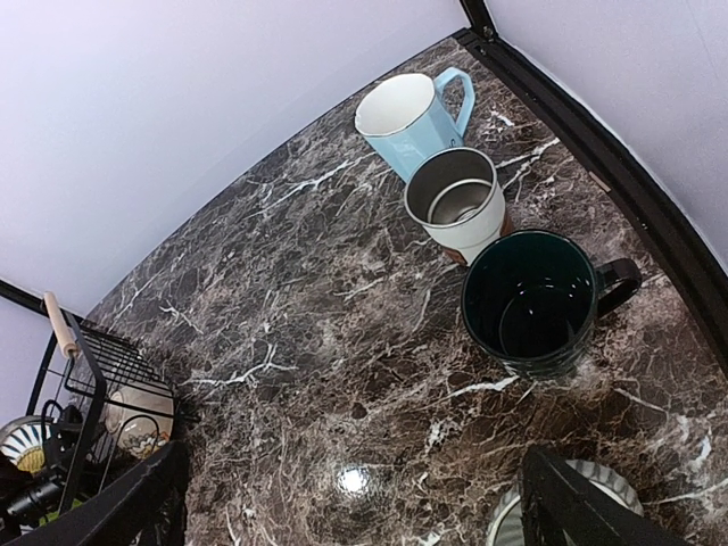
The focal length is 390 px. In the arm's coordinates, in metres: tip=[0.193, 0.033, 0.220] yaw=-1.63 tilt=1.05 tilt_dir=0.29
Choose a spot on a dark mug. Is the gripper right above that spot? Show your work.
Dark mug: pixel (535, 292)
Spot straight below the gripper: (505, 462)
Error right in the picture: about 0.043 m
Error up in the picture: about 0.127 m
Picture right, in the arm's axes = (cos(yaw), sin(yaw)) = (cos(-1.63), sin(-1.63)) = (-0.059, -0.998)
Picture up, in the arm's axes = (-sin(yaw), cos(yaw)) = (0.998, -0.059)
Move = error right * picture right + error up * picture up = 0.043 * (-0.059, -0.998) + 0.127 * (0.998, -0.059) = (0.124, -0.050) m
New position = tip + move = (0.193, 0.033) + (0.124, -0.050) = (0.317, -0.017) m
Distance to move = sqrt(0.124^2 + (-0.050)^2) = 0.134 m
Lined up (within 0.02 m)? 0.134 >= 0.02, so no
